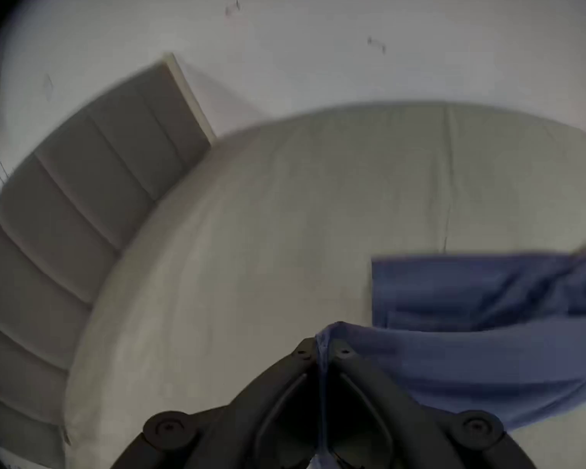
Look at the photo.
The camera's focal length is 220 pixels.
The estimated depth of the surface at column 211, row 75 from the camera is 22 inches.
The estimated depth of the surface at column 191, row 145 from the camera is 25 inches.
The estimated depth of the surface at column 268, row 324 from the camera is 6 inches.
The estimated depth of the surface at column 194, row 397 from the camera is 5 inches.
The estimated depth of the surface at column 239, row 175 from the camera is 14 inches.
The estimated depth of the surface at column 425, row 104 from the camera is 13 inches.
